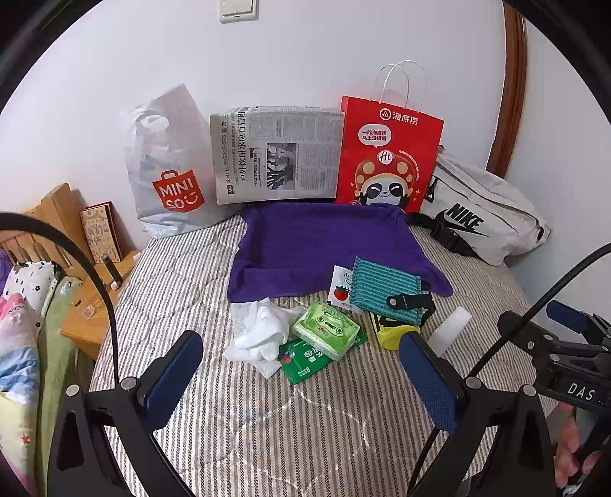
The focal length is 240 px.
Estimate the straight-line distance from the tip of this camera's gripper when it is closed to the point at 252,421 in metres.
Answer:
0.19

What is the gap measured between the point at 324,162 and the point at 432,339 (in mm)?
390

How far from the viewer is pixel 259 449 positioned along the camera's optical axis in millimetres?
202

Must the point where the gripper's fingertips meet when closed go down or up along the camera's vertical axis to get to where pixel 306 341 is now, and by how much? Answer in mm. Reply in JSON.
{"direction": "down", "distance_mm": 63}

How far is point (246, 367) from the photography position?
281mm

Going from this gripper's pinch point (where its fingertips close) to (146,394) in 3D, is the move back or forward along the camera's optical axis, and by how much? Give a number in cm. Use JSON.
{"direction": "back", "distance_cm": 7.3}

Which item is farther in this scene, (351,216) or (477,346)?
(351,216)

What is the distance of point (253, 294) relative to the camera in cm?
35.9

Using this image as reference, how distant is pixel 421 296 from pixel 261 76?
53.8 cm

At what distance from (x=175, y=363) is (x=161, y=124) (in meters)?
0.36

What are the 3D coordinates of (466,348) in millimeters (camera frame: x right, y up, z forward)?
(270, -137, 296)

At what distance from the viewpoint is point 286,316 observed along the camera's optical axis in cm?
30.2

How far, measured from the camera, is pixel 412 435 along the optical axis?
0.21m

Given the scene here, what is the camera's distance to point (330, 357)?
27.8cm

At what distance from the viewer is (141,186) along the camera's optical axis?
36.3cm

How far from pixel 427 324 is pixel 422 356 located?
0.990 feet

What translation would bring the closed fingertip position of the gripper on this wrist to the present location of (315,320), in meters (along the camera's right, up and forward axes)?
(0.018, -0.038, 0.168)

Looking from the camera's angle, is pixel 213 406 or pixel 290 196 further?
pixel 290 196

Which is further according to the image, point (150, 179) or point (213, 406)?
point (150, 179)

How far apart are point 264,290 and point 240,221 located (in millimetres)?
224

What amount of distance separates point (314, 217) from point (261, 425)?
1.358ft

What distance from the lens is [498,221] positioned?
0.39 meters

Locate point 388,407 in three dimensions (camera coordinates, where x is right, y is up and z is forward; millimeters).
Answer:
(109, -180, 242)

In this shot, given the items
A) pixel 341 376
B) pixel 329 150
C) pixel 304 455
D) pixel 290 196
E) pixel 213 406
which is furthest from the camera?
pixel 290 196

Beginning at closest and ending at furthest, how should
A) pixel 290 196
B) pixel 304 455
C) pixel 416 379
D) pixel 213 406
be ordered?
pixel 416 379 < pixel 304 455 < pixel 213 406 < pixel 290 196

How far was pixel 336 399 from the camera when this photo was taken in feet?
0.82

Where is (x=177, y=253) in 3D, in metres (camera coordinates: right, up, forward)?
(-0.251, 0.023, 0.430)
